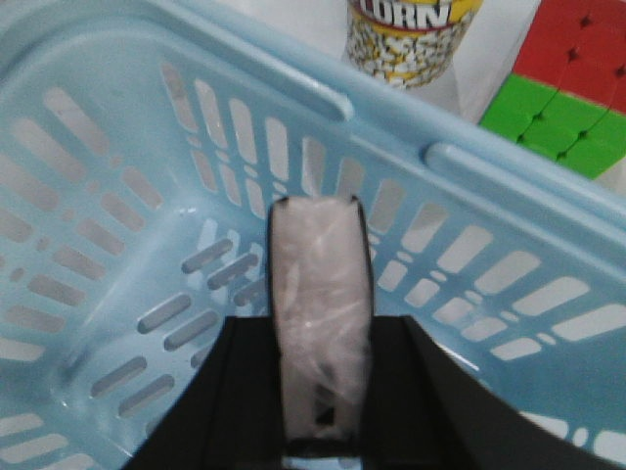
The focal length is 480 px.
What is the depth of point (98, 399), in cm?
30.3
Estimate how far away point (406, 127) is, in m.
0.177
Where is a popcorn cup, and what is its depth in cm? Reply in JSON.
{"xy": [403, 43], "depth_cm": 33.8}
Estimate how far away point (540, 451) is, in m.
0.071
